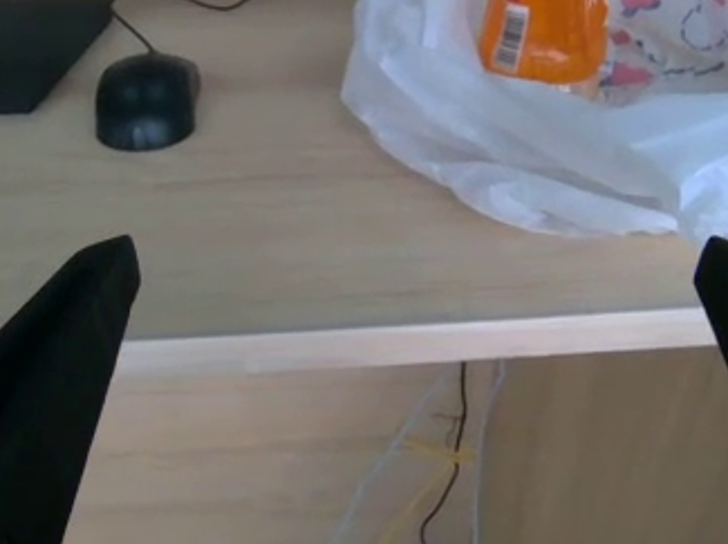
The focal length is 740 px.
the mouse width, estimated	5.0 cm.
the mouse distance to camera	37.7 cm.
